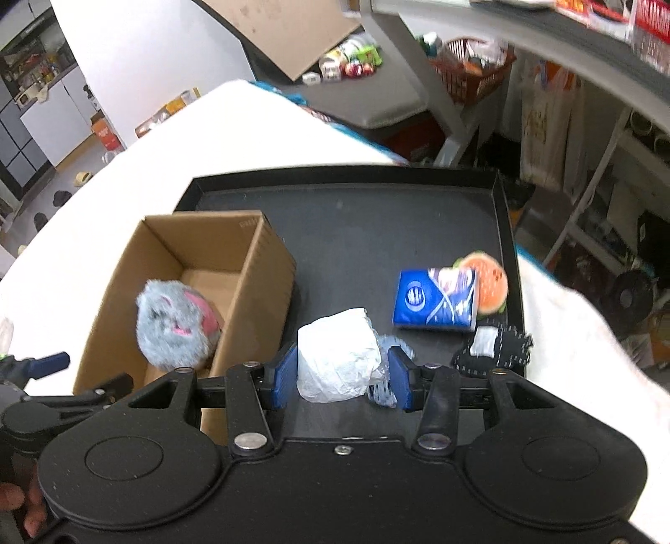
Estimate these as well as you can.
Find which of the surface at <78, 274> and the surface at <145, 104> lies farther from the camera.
the surface at <145, 104>
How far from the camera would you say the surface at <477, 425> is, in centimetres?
23.2 cm
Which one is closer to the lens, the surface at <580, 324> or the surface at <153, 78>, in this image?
the surface at <580, 324>
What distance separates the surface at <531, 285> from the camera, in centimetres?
27.7 cm
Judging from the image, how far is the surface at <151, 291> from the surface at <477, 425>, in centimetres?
32.4 cm
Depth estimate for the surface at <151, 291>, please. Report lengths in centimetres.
25.8 cm
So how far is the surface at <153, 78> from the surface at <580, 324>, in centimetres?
181.7 cm
